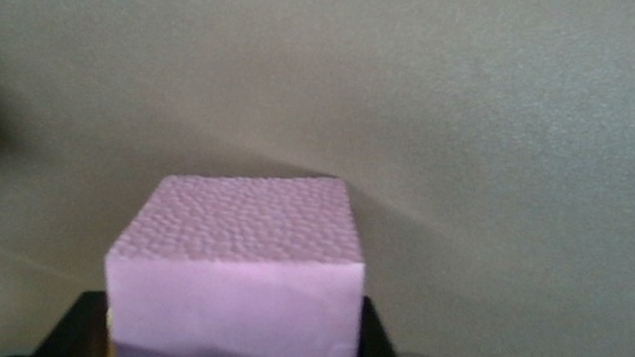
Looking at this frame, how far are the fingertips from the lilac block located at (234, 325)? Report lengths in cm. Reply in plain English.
The lilac block located at (234, 325) sits 5 centimetres from the gripper's fingertips.
